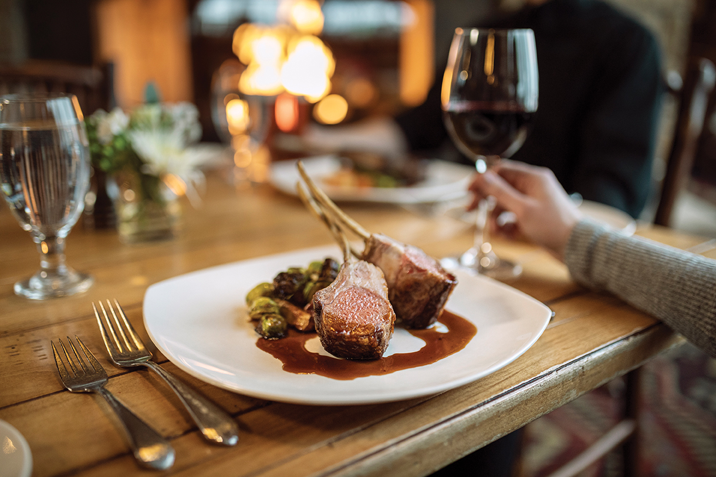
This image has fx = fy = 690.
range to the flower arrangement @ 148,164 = 68.7 centimetres.
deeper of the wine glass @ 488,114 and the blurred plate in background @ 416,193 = The blurred plate in background.
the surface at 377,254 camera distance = 51.2 centimetres.
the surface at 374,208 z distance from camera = 87.6 centimetres.
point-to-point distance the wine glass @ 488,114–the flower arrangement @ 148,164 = 33.4 centimetres.
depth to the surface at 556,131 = 122.2 centimetres.
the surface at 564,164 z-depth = 124.5 centimetres.
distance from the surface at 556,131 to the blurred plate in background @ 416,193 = 46.6 centimetres.
